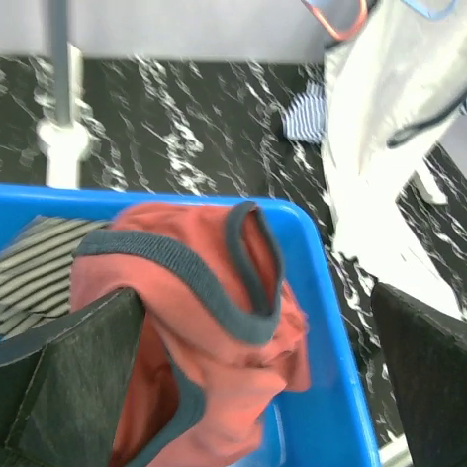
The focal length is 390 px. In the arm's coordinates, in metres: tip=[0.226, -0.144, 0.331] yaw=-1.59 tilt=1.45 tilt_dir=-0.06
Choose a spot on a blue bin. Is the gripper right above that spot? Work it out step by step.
Blue bin: at (317, 429)
Spot straight below the gripper: (164, 416)
Offset right in the image ~ 0.146 m
Offset up in the image ~ -0.013 m
Image right, in the arm's axes = (cos(yaw), sin(yaw)) = (cos(-1.59), sin(-1.59)) = (-0.019, -1.000)
Image up, in the arm's axes = (-sin(yaw), cos(yaw)) = (1.000, -0.019)
Move = offset right * image right + offset up * image up = 0.146 * (-0.019, -1.000) + (-0.013) * (1.000, -0.019) = (-0.016, -0.146) m
Target = tip + move = (0.226, -0.144) + (-0.016, -0.146) = (0.210, -0.290) m
Length of the move = sqrt((-0.016)**2 + (-0.146)**2) = 0.147 m
Lined up (within 0.02 m)? 0.147 >= 0.02, so no
